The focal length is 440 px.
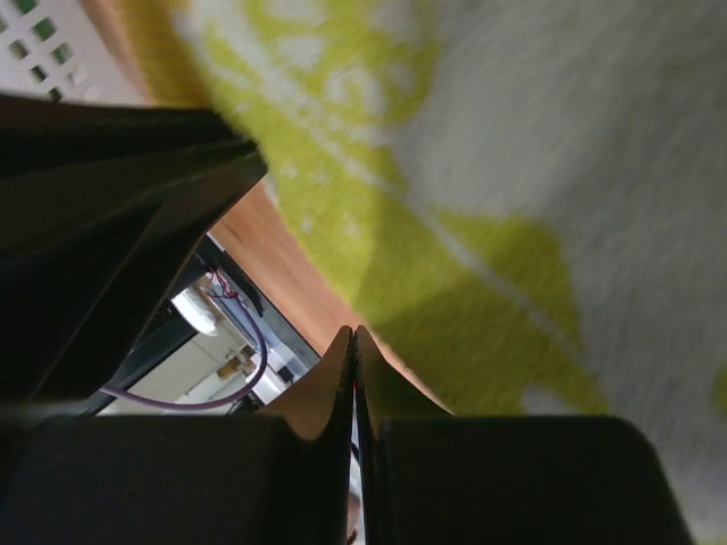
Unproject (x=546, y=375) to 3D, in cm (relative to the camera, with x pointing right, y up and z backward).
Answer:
(3.4, -1.9, -7.9)

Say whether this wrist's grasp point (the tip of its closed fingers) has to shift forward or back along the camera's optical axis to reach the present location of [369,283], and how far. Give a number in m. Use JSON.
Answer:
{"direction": "back", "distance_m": 0.041}

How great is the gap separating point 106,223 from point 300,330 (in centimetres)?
28.6

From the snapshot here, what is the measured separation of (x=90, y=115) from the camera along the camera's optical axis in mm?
93

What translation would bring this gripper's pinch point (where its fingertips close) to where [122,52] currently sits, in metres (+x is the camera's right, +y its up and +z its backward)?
(-0.098, 0.112, -0.034)

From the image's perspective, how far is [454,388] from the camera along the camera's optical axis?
10.5 cm

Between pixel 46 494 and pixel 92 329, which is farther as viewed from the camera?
pixel 92 329

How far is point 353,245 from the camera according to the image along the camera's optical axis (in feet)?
0.346

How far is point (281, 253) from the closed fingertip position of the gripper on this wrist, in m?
0.076

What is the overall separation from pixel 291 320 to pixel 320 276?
0.643ft

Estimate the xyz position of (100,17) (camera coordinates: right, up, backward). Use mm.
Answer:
(-101, 99, -170)

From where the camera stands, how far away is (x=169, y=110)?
10.7cm

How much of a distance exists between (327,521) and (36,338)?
73mm

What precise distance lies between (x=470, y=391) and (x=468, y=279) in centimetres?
3.4

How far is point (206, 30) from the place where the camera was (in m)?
0.094

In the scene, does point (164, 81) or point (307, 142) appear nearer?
point (307, 142)

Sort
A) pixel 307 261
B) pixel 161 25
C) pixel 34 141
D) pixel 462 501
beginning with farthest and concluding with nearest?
pixel 307 261
pixel 161 25
pixel 34 141
pixel 462 501

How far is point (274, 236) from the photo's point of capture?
19.6 centimetres

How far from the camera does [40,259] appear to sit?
78 millimetres

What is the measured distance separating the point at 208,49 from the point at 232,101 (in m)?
0.013

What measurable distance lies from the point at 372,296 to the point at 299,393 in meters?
0.034

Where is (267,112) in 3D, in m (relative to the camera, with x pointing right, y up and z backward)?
(-0.021, 0.036, -0.100)

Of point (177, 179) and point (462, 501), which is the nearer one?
point (462, 501)

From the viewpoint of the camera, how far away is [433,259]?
8.3 centimetres

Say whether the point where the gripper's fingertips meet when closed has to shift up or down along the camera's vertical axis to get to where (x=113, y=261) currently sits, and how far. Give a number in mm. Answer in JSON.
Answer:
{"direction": "up", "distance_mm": 22}

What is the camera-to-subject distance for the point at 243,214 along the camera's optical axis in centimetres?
21.9

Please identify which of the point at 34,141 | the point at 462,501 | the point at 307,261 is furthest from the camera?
the point at 307,261
